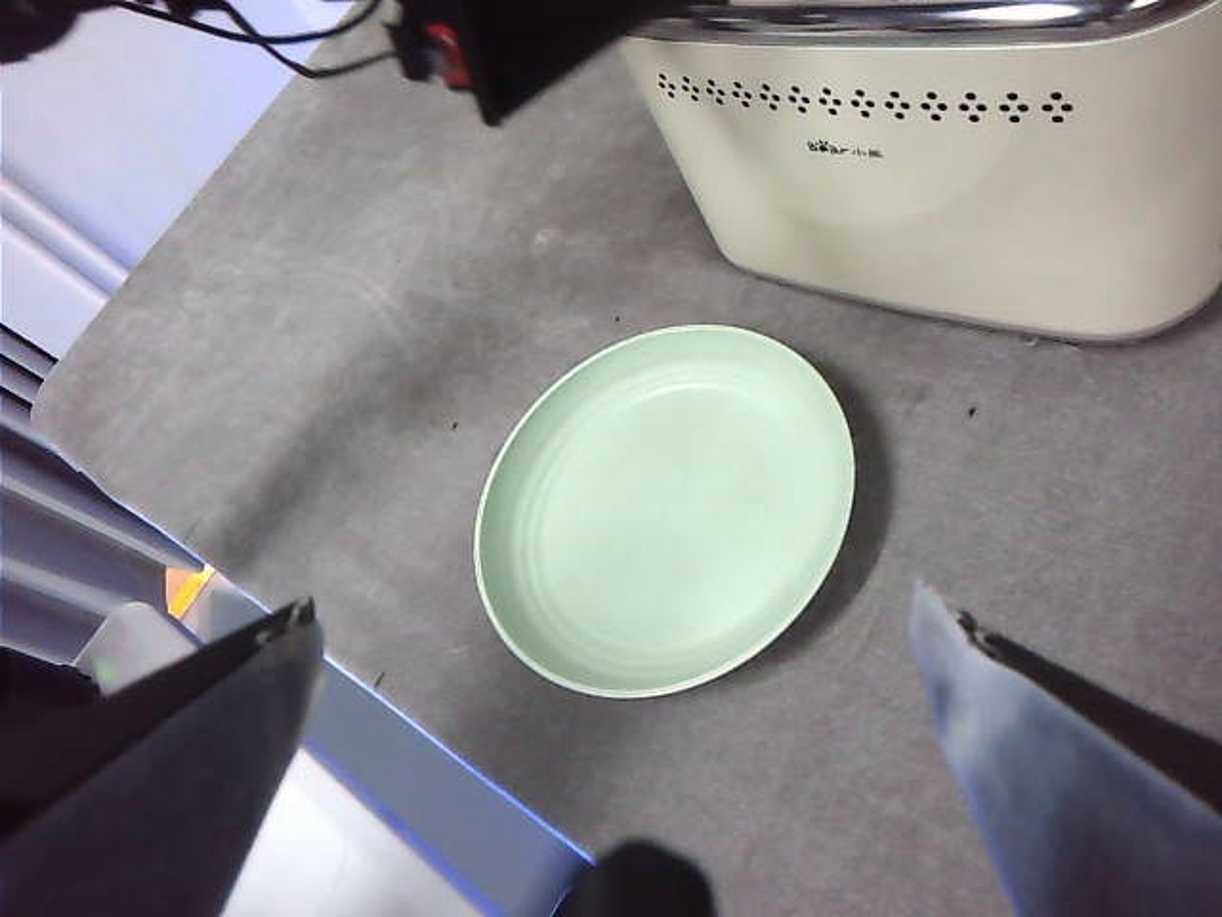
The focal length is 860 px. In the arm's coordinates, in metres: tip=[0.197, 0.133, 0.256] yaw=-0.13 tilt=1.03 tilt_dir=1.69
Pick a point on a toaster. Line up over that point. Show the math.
Toaster: at (986, 163)
Spot straight below the gripper: (870, 884)
Offset right in the image ≈ 0.094 m
Offset up in the image ≈ 0.208 m
Image right, in the arm's axes = (cos(yaw), sin(yaw)) = (cos(-0.13), sin(-0.13)) = (0.992, -0.130)
Image up, in the arm's axes = (-sin(yaw), cos(yaw)) = (0.130, 0.992)
Move = offset right × image right + offset up × image up = 0.094 × (0.992, -0.130) + 0.208 × (0.130, 0.992) = (0.120, 0.194) m
Target = tip + move = (0.197, 0.133) + (0.120, 0.194) = (0.317, 0.327) m
Distance to move = √(0.120² + 0.194²) = 0.228 m
Lined up to begin with (within 0.02 m)? 0.228 ≥ 0.02, so no
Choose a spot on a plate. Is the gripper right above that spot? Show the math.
Plate: at (669, 497)
Spot straight below the gripper: (870, 884)
Offset right in the image ≈ -0.069 m
Offset up in the image ≈ 0.176 m
Image right, in the arm's axes = (cos(yaw), sin(yaw)) = (cos(-0.13), sin(-0.13)) = (0.992, -0.130)
Image up, in the arm's axes = (-sin(yaw), cos(yaw)) = (0.130, 0.992)
Move = offset right × image right + offset up × image up = -0.069 × (0.992, -0.130) + 0.176 × (0.130, 0.992) = (-0.046, 0.184) m
Target = tip + move = (0.197, 0.133) + (-0.046, 0.184) = (0.151, 0.317) m
Distance to move = √((-0.046)² + 0.184²) = 0.190 m
Lined up (within 0.02 m)? 0.190 ≥ 0.02, so no
